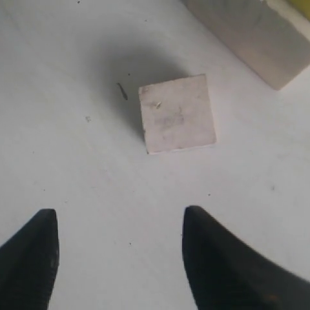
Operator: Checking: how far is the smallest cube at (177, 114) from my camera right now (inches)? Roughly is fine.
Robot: 7 inches.
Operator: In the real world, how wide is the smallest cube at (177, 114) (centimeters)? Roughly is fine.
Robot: 4 centimeters.
